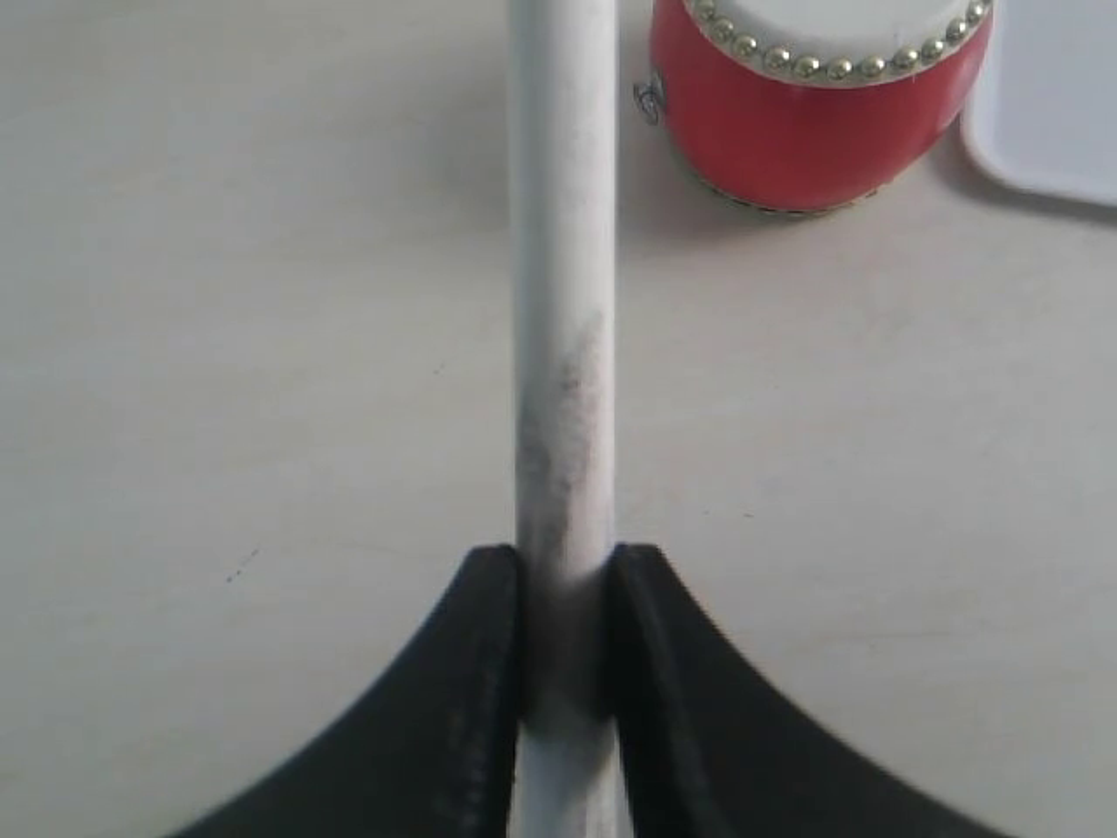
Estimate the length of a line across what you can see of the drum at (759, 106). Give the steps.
Actual span ≈ 13.4 cm
Endpoints: (639, 106), (962, 106)
Span in pixels = 962 - 639 = 323 px
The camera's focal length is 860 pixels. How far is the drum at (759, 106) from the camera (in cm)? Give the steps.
Depth = focal length · actual span / span in pixels = 860 · 13.4 / 323 = 35.7 cm
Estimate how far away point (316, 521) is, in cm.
36.2
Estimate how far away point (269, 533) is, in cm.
36.2
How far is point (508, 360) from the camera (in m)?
0.39
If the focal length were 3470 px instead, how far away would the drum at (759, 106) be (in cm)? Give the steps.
Depth = focal length · actual span / span in pixels = 3470 · 13.4 / 323 = 144.0 cm
